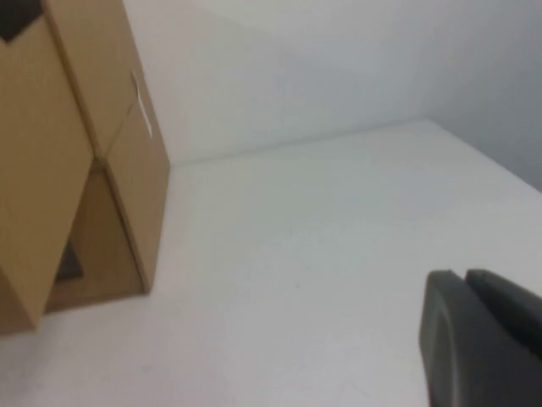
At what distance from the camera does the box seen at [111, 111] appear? about 15.8 in
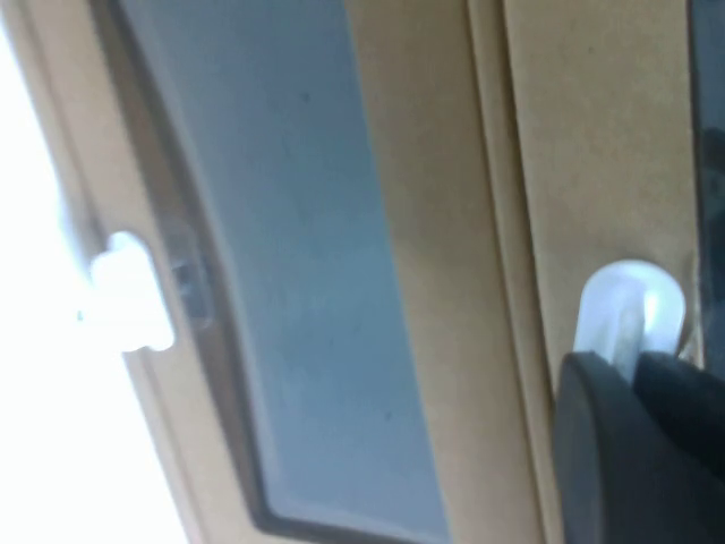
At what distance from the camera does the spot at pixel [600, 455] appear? about 3.5 in
